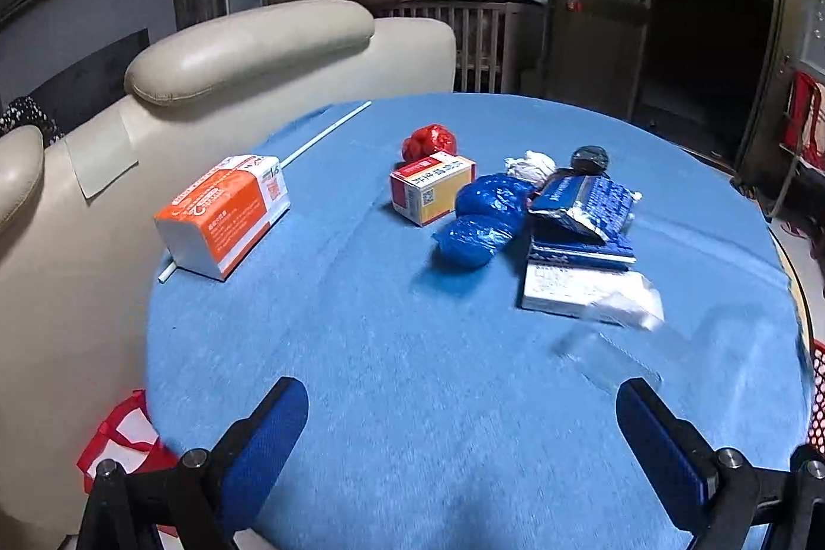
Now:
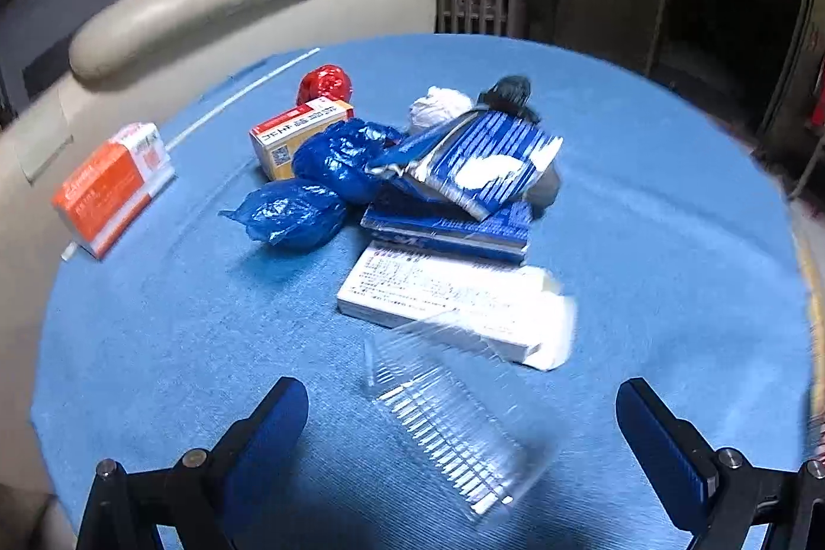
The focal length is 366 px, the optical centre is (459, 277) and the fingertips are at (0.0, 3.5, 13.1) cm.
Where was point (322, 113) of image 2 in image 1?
[453, 165]
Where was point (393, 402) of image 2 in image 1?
[577, 357]
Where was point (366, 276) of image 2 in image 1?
[539, 281]
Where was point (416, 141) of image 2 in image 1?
[558, 193]
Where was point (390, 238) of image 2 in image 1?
[547, 257]
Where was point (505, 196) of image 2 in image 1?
[618, 229]
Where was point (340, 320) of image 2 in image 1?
[521, 312]
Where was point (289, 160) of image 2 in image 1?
[432, 201]
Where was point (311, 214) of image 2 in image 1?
[504, 239]
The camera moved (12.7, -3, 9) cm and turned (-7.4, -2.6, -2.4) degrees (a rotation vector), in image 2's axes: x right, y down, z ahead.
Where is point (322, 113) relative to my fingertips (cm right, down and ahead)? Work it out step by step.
Match in image 1: (453, 165)
Lens distortion: too large to triangulate
Depth ≈ 26.0 cm
Right of the camera ≈ -11.1 cm
Down from the camera ≈ -13.3 cm
From the fingertips = (right, down, depth) - fingertips = (-11.1, -13.3, 26.0) - (0.0, 3.5, 13.1) = (-11.1, -16.8, 12.9) cm
Between the fingers? no
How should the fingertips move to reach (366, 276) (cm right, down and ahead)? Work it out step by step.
Match in image 1: (539, 281)
Lens distortion: small
Without the rotation = (539, 281) rotated by (7.4, 2.6, 2.4) degrees = (558, 237)
Parallax in x = 558 - 366 = 192 px
Pixels from centre = 558 - 459 = 99 px
Depth = (focal length * move right - pixels from centre * move ahead) / parallax = (366 * 12.7 - 99 * 9) / 192 = (4648.2 - 891) / 192 = 3757.2 / 192 = 19.6 cm
Right of the camera = (x - centre x) * depth / focal length = (366 - 459) * 19.6 / 366 = -5.0 cm
Down from the camera = (y - centre y) * depth / focal length = (276 - 277) * 19.6 / 366 = -0.1 cm
From the fingertips = (right, down, depth) - fingertips = (-5.0, -0.1, 19.6) - (0.0, 3.5, 13.1) = (-5.0, -3.6, 6.5) cm
Between the fingers? no
